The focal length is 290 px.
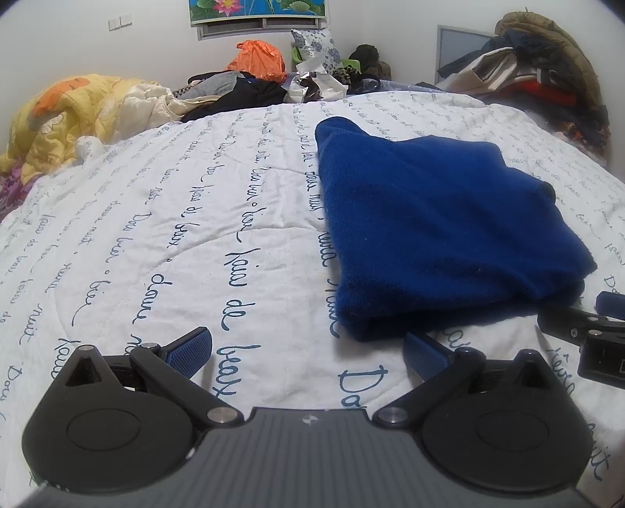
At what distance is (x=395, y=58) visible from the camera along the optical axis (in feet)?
7.120

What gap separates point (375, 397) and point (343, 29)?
3012 mm

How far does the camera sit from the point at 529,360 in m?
0.071

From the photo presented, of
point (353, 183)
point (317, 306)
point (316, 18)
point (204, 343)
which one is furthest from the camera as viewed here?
point (316, 18)

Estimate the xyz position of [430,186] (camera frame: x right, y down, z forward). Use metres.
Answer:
(0.095, -0.058, 0.208)

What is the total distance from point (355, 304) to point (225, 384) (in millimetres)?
79

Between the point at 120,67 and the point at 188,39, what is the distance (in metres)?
0.522

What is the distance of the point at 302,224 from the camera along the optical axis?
9.49 inches

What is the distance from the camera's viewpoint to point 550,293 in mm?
146

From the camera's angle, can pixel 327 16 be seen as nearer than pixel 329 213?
No

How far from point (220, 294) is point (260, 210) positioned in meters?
0.103

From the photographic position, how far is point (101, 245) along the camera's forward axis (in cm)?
24.1

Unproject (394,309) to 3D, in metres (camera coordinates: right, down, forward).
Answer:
(0.042, 0.024, 0.139)

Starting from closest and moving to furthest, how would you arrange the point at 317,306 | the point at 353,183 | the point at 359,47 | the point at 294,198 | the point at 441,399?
the point at 441,399 → the point at 317,306 → the point at 353,183 → the point at 294,198 → the point at 359,47

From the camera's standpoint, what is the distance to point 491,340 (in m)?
0.142

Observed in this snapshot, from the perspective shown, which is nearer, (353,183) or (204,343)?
(204,343)

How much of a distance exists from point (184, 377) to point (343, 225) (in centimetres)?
12.8

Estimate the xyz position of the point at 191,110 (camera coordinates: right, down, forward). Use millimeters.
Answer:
(-318, -410, 670)

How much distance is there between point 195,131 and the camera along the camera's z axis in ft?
1.722

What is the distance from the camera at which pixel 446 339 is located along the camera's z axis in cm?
14.8

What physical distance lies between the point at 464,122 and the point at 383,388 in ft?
1.845

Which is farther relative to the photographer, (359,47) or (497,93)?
(359,47)

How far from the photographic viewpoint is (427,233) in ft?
0.573
